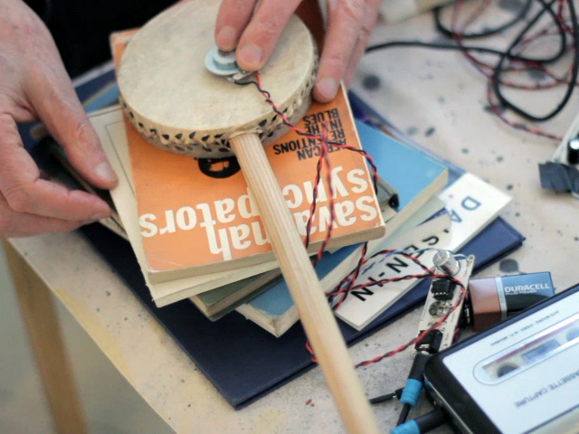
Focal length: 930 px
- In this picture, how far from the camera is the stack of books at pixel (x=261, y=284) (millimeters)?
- That's 521 millimeters.
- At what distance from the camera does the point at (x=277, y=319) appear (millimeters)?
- Maybe 515 millimeters.
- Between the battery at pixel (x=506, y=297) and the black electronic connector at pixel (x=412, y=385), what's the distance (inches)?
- I get 2.9 inches.
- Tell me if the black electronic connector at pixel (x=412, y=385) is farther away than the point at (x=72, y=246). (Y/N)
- N
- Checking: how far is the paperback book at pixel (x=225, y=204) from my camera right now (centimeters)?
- Estimated at 51.5 centimeters.
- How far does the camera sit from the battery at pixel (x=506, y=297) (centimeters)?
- Estimated at 51.4 centimeters.
